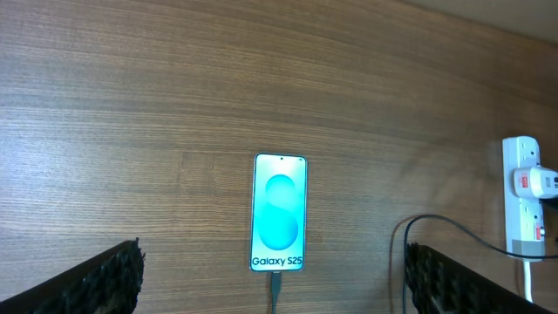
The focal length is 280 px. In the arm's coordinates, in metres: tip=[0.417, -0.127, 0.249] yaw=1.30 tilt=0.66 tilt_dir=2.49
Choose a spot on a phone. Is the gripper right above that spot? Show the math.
Phone: pixel (277, 244)
Spot straight below the gripper: (219, 215)
Error right in the picture ≈ 0.072 m
Error up in the picture ≈ -0.036 m
Picture right, in the arm's axes = (cos(yaw), sin(yaw)) = (cos(1.30), sin(1.30)) = (0.267, 0.964)
Picture up, in the arm's axes = (-sin(yaw), cos(yaw)) = (-0.964, 0.267)
Move = error right × picture right + error up × picture up = 0.072 × (0.267, 0.964) + (-0.036) × (-0.964, 0.267) = (0.054, 0.060) m
New position = tip + move = (0.417, -0.127) + (0.054, 0.060) = (0.471, -0.067) m
Length of the move = √(0.054² + 0.060²) = 0.081 m
Lined up (within 0.02 m)? 0.081 ≥ 0.02, so no
